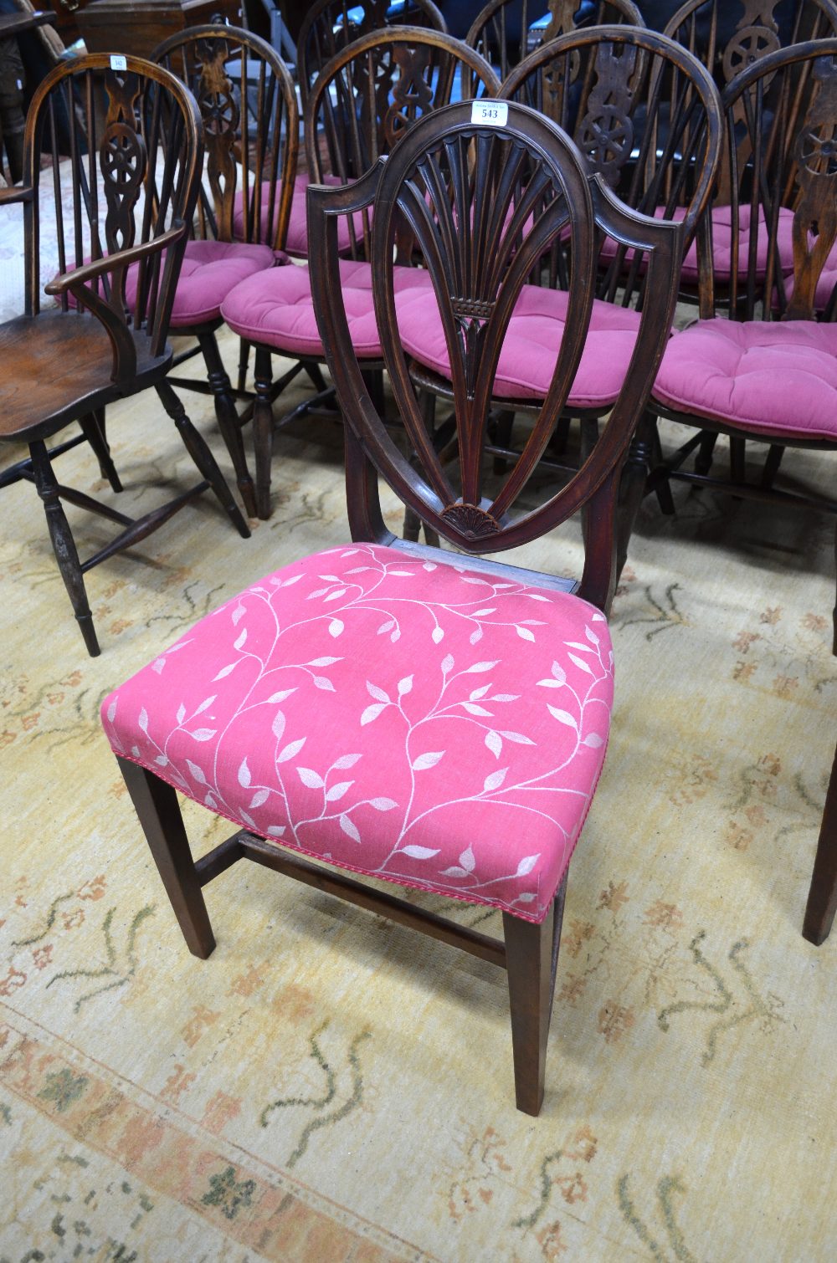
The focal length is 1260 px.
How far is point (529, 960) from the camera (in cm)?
118.8
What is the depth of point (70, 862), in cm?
167.2
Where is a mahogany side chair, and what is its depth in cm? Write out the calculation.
Pixel: (421, 633)
Edges: (361, 898), (527, 110)
Size in pixels = sqrt((527 - 361)**2 + (898 - 110)**2) = 805 px
True size ~ 81.5 cm
Distance from the camera = focal length * true size / size in pixels = 1260 * 81.5 / 805 = 127.6 cm
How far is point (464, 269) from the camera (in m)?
1.316
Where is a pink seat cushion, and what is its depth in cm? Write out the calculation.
Pixel: (387, 723)
Edges: (118, 688), (603, 753)
Size in pixels = sqrt((603 - 118)**2 + (753 - 688)**2) = 489 px
True size ~ 47.9 cm
Distance from the camera = focal length * true size / size in pixels = 1260 * 47.9 / 489 = 123.4 cm
